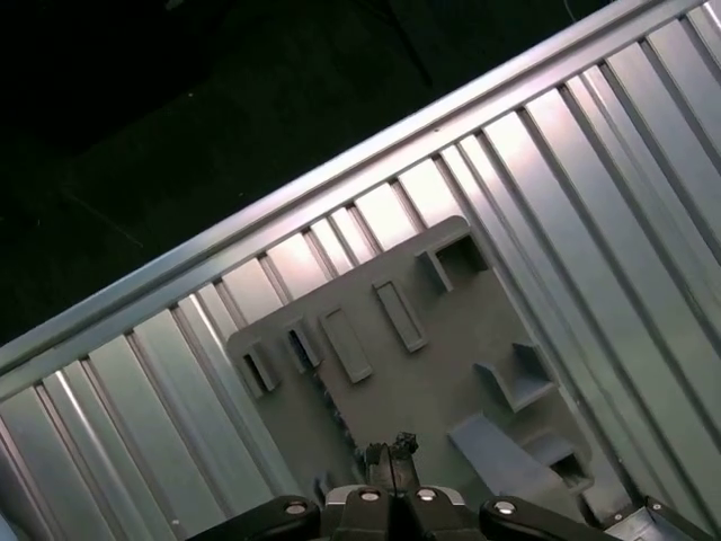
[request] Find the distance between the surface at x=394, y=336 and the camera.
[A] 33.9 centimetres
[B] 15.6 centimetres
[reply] [A] 33.9 centimetres
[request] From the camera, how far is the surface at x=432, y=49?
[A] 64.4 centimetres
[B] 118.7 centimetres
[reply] [B] 118.7 centimetres
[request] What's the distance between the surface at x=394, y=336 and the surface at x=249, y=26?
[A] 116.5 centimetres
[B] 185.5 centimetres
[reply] [A] 116.5 centimetres
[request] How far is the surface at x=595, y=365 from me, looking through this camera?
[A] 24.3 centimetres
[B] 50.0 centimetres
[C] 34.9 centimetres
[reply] [C] 34.9 centimetres
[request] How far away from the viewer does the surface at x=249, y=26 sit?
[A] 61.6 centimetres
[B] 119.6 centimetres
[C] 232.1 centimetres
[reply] [B] 119.6 centimetres
